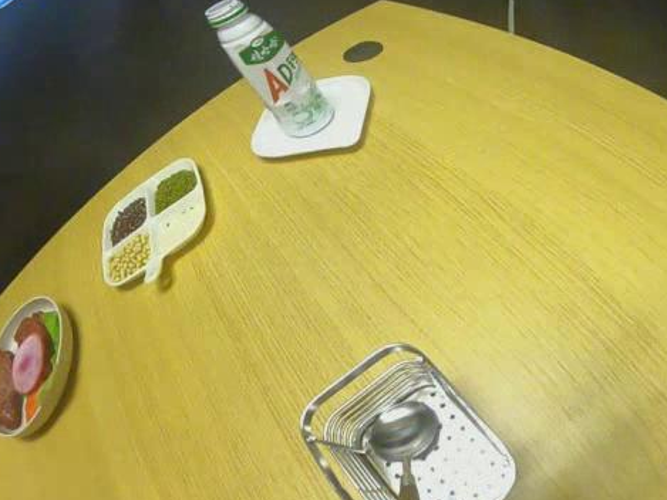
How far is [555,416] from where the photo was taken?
0.25m

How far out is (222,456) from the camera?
1.077 ft

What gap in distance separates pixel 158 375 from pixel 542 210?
0.39 m

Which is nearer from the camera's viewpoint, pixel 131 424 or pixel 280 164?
pixel 131 424

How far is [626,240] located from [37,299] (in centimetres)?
67.1

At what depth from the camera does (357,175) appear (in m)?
0.47

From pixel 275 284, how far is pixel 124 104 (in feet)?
1.49

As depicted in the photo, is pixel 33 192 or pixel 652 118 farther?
pixel 33 192

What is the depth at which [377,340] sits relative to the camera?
13.51 inches

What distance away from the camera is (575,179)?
366 millimetres

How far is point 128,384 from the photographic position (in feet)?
1.37

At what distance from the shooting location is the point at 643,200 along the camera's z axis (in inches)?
12.82

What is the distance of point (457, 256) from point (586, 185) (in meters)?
0.14

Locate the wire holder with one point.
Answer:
(471, 472)

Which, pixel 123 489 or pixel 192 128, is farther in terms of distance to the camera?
pixel 192 128

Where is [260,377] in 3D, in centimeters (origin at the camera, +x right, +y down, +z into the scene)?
(-6.0, 11.8, 36.3)

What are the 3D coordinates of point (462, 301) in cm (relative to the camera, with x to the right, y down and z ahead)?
(9.6, 4.2, 33.6)

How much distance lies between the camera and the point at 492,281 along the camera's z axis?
337mm
